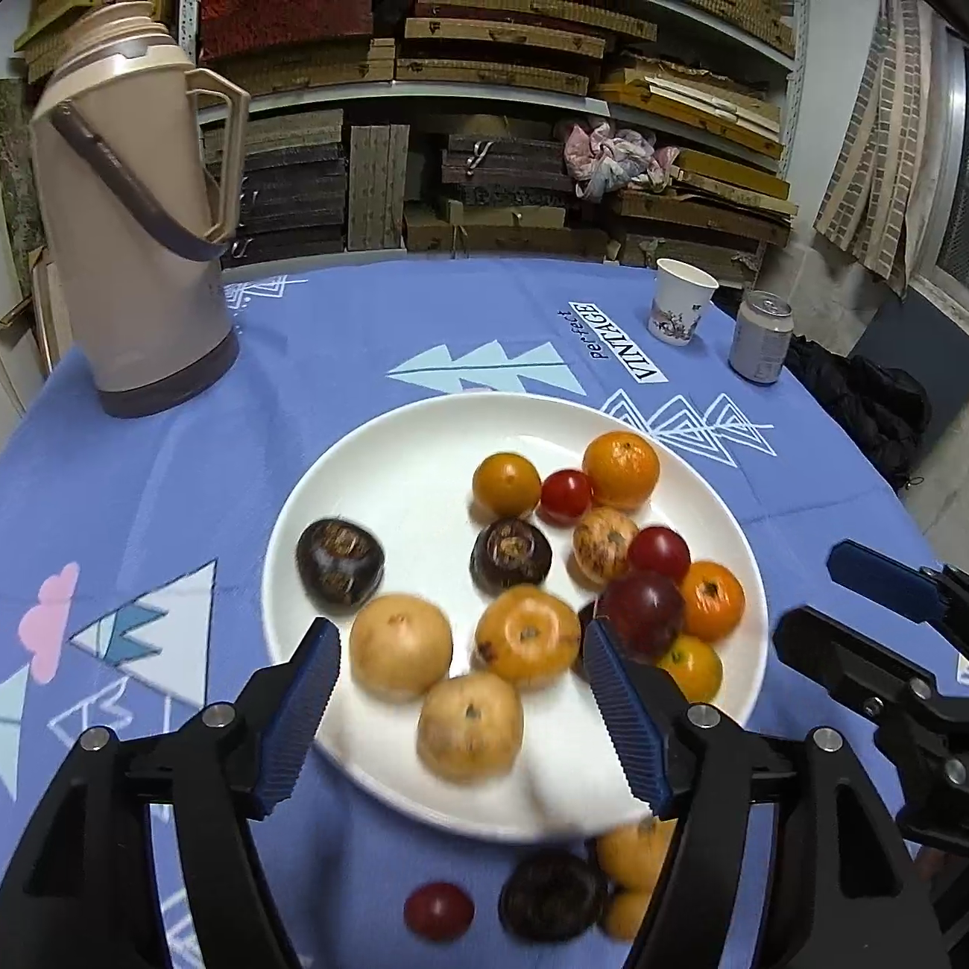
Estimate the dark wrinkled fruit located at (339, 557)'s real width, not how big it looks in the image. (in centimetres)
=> roughly 4.2 centimetres
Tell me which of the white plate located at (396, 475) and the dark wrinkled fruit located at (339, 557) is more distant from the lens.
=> the white plate
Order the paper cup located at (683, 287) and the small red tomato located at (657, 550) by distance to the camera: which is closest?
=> the small red tomato
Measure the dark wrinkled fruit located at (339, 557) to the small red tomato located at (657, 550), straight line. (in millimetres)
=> roughly 147 millimetres
